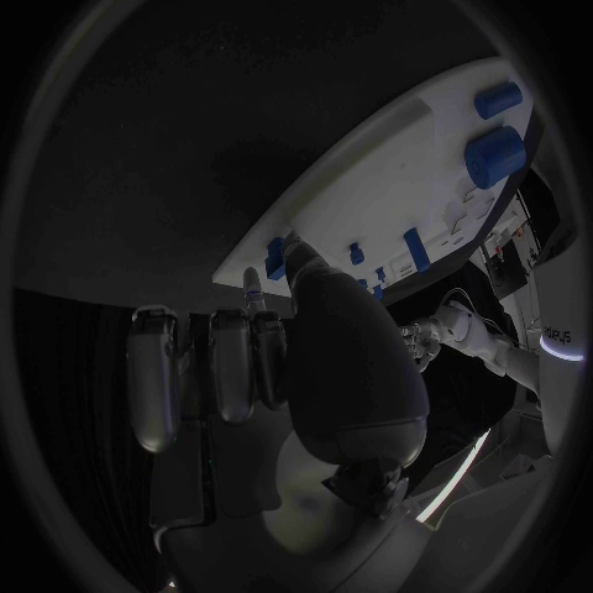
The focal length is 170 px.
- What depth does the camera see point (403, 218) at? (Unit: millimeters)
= 129
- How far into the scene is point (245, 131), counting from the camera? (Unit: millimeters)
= 70
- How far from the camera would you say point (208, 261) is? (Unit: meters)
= 0.154
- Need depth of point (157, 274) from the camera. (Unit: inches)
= 5.7
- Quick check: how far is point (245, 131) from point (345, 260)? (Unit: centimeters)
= 14.1
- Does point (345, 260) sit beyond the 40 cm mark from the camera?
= No
